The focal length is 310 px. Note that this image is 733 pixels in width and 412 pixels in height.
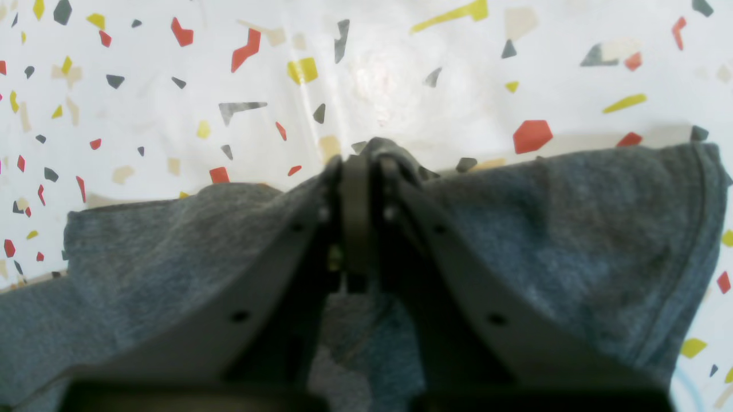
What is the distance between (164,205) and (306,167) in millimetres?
76

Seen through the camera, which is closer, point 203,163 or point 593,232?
point 593,232

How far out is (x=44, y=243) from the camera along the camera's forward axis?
0.184 meters

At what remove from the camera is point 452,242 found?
78mm

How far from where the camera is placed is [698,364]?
0.127 m

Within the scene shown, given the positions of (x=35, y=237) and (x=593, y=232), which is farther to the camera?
(x=35, y=237)

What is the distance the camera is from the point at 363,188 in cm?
9.8

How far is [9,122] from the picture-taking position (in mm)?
171

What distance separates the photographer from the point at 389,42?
125mm

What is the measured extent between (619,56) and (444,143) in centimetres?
6.7

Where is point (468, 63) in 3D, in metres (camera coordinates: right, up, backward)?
(0.039, 0.055, -0.121)

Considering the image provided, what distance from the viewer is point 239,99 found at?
0.465ft

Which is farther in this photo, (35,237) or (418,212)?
(35,237)

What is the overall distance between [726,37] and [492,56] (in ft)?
0.248

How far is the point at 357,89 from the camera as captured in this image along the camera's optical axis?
5.15 inches

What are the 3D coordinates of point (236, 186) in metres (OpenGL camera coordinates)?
(-0.060, 0.009, -0.146)

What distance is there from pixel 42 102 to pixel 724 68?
30.1 cm
